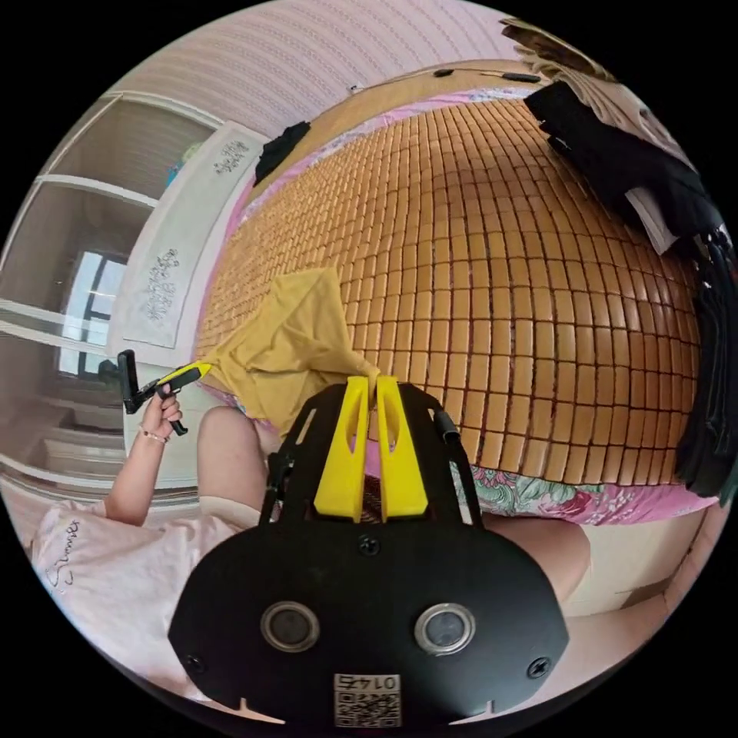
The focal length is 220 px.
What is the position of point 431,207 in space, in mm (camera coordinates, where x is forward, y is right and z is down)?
(290, 103, -290)

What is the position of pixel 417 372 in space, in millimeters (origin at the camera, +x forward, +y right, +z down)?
(280, 62, -10)

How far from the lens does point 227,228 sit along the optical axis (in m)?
1.066

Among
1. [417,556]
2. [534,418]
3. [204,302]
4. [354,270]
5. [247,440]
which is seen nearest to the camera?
[417,556]

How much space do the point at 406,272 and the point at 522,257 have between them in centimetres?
16.9

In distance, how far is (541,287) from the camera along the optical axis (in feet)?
0.652

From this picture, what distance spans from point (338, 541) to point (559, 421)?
0.831 feet

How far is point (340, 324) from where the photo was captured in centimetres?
35.9

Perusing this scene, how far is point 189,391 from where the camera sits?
116.0 cm

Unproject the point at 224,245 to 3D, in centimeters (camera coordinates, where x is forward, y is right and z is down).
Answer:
(103.7, -93.9, -85.6)

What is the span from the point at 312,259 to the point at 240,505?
58.6 centimetres

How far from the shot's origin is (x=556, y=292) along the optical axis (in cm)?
18.8

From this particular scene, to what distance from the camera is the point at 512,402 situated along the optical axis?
0.697 ft

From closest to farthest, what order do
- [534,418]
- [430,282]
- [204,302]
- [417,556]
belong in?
[417,556] → [534,418] → [430,282] → [204,302]

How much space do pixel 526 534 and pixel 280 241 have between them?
0.872m

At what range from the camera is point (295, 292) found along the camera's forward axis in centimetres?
44.0

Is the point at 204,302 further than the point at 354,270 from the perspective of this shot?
Yes

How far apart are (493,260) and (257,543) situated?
336mm

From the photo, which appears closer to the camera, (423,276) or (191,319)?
(423,276)

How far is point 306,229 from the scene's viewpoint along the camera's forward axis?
49.1 centimetres

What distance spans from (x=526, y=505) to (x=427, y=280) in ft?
1.074

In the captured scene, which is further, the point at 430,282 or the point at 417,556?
the point at 430,282

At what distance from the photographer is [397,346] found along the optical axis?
300 mm
